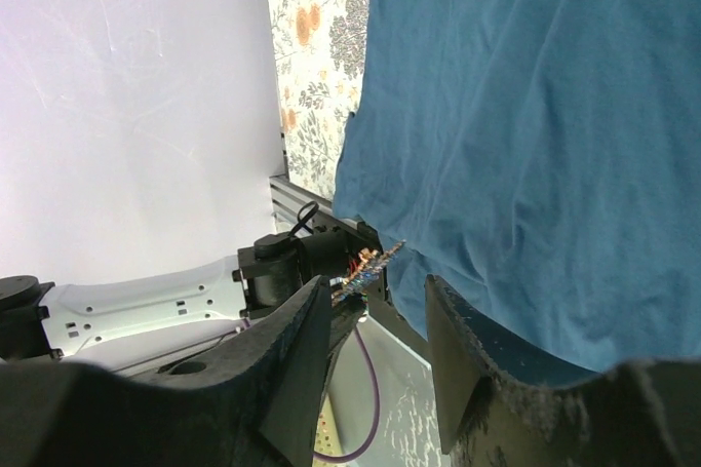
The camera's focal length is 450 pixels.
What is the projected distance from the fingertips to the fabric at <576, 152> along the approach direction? 12.7 centimeters.
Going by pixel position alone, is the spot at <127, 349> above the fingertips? No.
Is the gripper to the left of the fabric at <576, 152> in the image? Yes.
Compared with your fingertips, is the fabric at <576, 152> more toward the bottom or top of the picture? Top.
